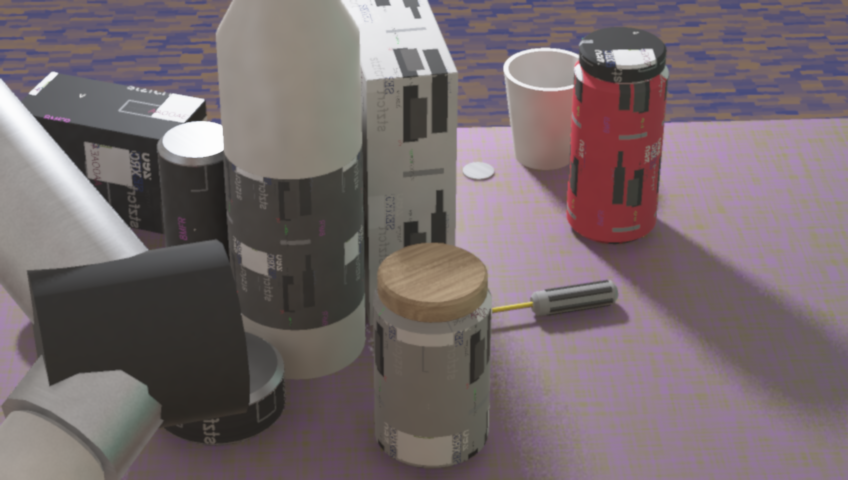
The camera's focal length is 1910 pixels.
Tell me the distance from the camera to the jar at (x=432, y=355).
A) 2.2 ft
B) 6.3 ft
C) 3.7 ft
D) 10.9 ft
C
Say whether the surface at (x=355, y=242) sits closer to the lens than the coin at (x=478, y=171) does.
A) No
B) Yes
B
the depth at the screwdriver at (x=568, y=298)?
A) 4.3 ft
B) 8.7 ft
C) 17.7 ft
A
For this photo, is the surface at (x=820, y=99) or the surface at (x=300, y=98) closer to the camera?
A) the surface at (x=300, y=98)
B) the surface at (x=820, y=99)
A
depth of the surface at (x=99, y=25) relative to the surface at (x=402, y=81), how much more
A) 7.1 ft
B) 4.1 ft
A
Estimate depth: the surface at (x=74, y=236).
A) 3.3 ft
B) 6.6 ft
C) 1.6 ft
A
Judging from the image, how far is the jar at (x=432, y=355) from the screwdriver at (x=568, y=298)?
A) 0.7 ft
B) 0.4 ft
A
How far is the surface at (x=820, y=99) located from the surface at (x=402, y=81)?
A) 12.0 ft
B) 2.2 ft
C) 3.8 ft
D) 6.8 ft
D
